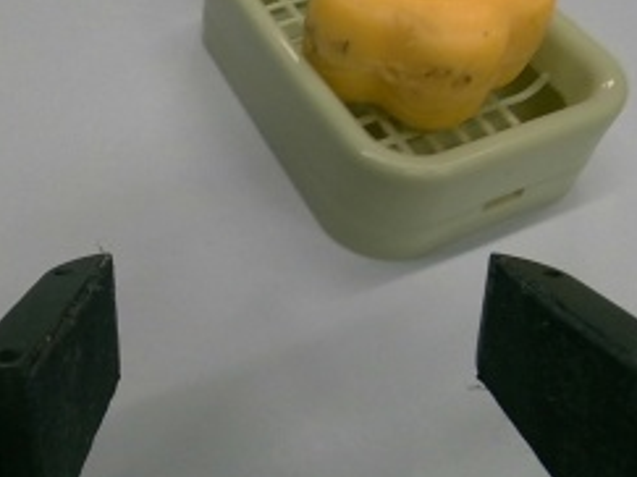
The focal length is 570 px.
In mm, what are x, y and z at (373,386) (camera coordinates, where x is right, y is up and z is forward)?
(13, -35, 137)

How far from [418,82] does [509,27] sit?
0.083 feet

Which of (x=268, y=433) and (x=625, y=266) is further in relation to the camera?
(x=625, y=266)

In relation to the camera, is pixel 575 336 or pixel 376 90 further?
pixel 376 90

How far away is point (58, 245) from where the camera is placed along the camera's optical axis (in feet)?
0.483

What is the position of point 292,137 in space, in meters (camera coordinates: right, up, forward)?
(-0.008, 0.028, 0.162)

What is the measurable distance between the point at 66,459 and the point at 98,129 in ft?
0.414

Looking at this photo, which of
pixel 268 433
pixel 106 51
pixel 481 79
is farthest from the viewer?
pixel 106 51

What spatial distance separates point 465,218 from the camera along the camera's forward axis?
15.8 centimetres

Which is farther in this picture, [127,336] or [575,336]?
[127,336]

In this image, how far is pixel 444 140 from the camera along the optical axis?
0.537ft

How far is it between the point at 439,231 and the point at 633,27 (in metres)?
0.139

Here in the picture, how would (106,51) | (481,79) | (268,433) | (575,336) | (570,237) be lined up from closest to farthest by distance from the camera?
1. (575,336)
2. (268,433)
3. (481,79)
4. (570,237)
5. (106,51)

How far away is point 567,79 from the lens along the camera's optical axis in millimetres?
171

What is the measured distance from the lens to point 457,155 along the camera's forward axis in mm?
141

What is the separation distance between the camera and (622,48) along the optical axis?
22.6 centimetres

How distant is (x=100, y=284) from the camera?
8.4 cm

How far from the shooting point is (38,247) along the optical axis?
5.75 inches

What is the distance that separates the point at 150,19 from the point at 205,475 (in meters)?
0.162

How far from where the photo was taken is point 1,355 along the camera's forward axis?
0.206 ft

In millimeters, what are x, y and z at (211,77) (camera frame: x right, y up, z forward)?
(-37, 55, 192)

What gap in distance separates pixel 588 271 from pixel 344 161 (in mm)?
75
